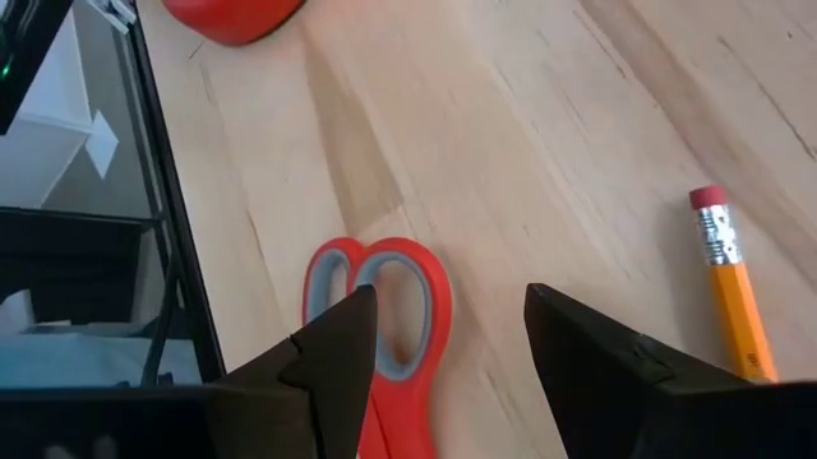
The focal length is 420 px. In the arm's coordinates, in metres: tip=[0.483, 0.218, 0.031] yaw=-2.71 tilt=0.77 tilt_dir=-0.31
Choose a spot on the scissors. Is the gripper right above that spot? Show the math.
Scissors: pixel (396, 437)
Spot straight below the gripper: (501, 297)
Offset right in the image ≈ -0.038 m
Offset up in the image ≈ -0.050 m
Image right, in the arm's axes = (cos(yaw), sin(yaw)) = (cos(-2.71), sin(-2.71)) = (-0.908, -0.418)
Image up, in the arm's axes = (-sin(yaw), cos(yaw)) = (0.418, -0.908)
Move = offset right × image right + offset up × image up = -0.038 × (-0.908, -0.418) + (-0.050) × (0.418, -0.908) = (0.014, 0.061) m
New position = tip + move = (0.483, 0.218) + (0.014, 0.061) = (0.497, 0.279) m
Distance to move = √(0.014² + 0.061²) = 0.063 m
Lined up (within 0.02 m)? 0.063 ≥ 0.02, so no
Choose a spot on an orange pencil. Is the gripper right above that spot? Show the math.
Orange pencil: pixel (747, 342)
Spot straight below the gripper: (501, 297)
Offset right in the image ≈ 0.062 m
Offset up in the image ≈ -0.010 m
Image right, in the arm's axes = (cos(yaw), sin(yaw)) = (cos(-2.71), sin(-2.71)) = (-0.908, -0.418)
Image up, in the arm's axes = (-sin(yaw), cos(yaw)) = (0.418, -0.908)
Move = offset right × image right + offset up × image up = 0.062 × (-0.908, -0.418) + (-0.010) × (0.418, -0.908) = (-0.060, -0.017) m
New position = tip + move = (0.483, 0.218) + (-0.060, -0.017) = (0.423, 0.201) m
Distance to move = √((-0.060)² + (-0.017)²) = 0.062 m
Lined up (within 0.02 m)? 0.062 ≥ 0.02, so no
